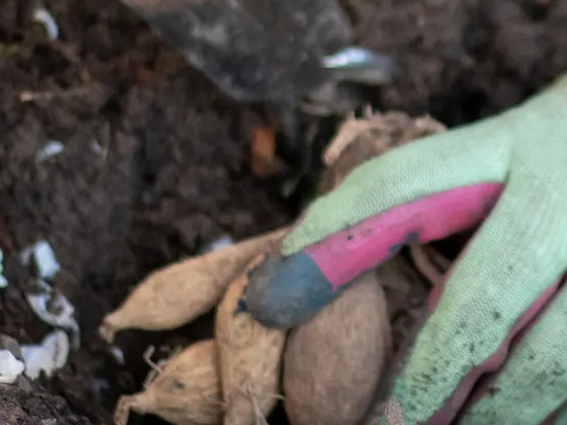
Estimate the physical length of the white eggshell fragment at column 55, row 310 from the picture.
About 0.021 m
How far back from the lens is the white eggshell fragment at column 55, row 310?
About 0.424 m
